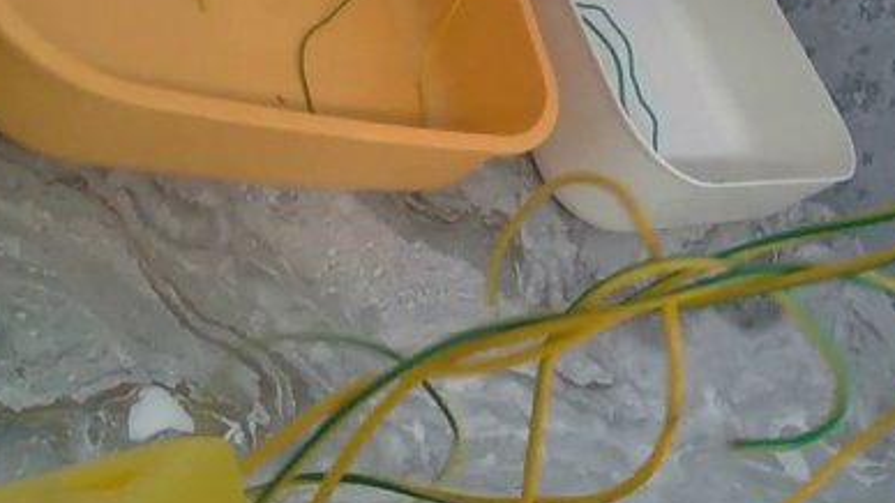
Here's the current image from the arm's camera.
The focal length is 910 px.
> Is it true that the part of the clipped orange tray at 116,42 is anywhere but the right half of the image?
yes
> After a top-bottom mirror of this image, would the part of the clipped orange tray at 116,42 sit in the right or left half?
left
